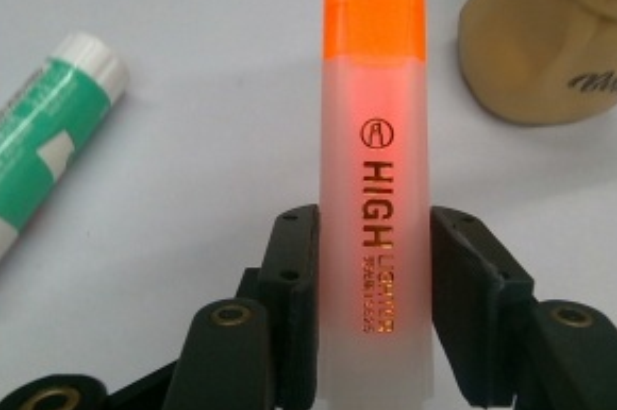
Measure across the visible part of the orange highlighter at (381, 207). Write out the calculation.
Physical size ≈ 2.2 cm
Edges: (320, 207), (428, 207)
Size in pixels = 428 - 320 = 108 px
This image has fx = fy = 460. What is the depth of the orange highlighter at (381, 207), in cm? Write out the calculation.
Depth = focal length × physical size / size in pixels = 460 × 2.2 / 108 = 9.4 cm
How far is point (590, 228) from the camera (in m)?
0.194
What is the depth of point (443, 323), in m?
0.095
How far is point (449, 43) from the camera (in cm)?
22.1
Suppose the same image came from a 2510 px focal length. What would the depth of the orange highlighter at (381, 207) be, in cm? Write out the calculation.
Depth = focal length × physical size / size in pixels = 2510 × 2.2 / 108 = 51.1 cm
